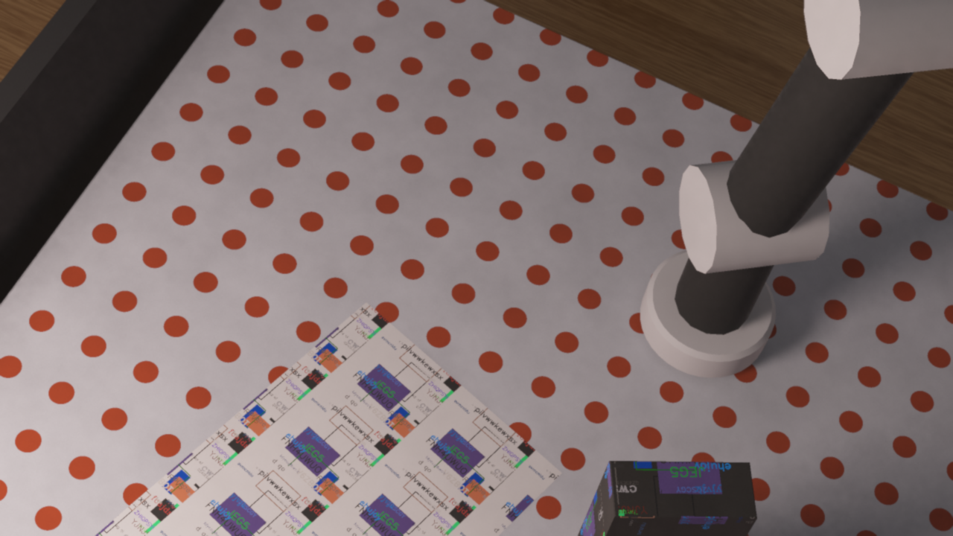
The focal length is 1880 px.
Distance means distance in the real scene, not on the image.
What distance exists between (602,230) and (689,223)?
0.174 metres

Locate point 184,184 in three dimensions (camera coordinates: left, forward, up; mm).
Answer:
(240, 1543, 69)

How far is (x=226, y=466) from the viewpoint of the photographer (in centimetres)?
141.6

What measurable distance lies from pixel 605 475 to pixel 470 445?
202mm

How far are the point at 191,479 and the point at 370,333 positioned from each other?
18.7 centimetres

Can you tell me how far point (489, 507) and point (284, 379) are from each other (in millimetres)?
189

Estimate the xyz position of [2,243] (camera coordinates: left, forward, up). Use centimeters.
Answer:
(37.4, 148.5, 1.9)

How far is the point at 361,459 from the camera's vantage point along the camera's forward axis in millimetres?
1433

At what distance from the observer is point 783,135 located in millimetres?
1242

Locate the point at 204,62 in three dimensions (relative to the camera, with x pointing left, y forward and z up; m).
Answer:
(0.233, 1.609, 0.176)

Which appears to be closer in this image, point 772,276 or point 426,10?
point 772,276

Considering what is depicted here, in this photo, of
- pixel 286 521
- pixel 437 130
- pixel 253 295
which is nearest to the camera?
pixel 286 521

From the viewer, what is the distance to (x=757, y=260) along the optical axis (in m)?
1.374

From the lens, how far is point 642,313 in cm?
151.5

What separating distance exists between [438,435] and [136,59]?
1.379ft

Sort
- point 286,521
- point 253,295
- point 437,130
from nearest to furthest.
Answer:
1. point 286,521
2. point 253,295
3. point 437,130

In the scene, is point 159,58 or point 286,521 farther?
point 159,58

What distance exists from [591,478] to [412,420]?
14.6cm

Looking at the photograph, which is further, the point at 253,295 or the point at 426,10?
the point at 426,10

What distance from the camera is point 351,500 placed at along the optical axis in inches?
55.68

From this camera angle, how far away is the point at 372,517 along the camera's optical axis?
1409 mm

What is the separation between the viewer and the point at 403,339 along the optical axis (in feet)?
4.895

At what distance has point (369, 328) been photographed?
1493mm
